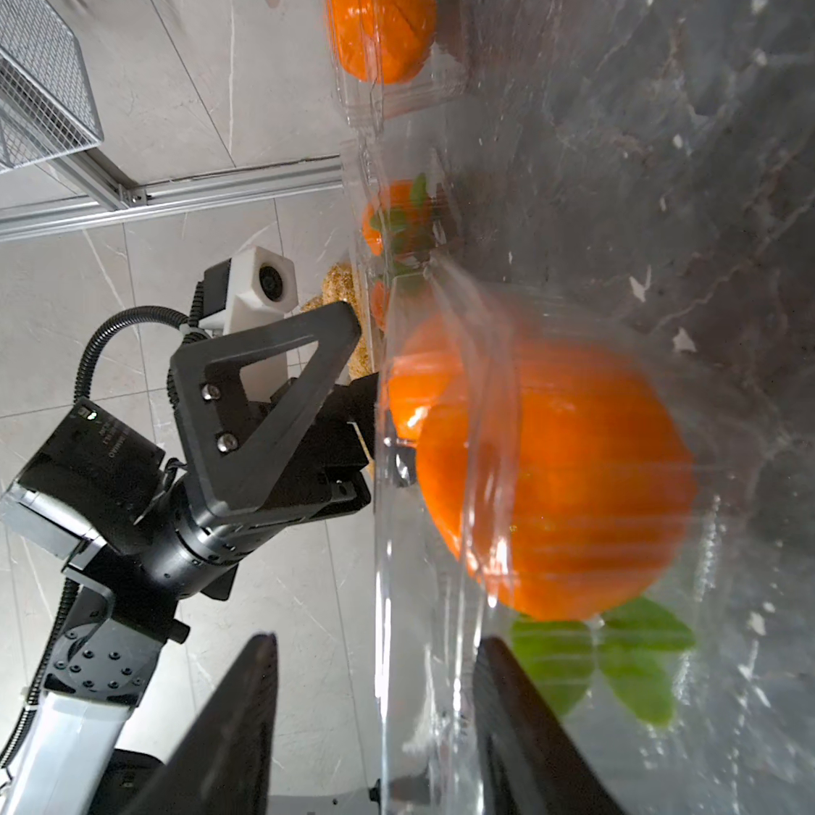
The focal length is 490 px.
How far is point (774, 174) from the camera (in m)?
0.105
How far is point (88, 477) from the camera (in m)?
0.235
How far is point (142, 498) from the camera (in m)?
0.251
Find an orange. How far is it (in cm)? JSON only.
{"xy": [379, 4], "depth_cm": 24.7}
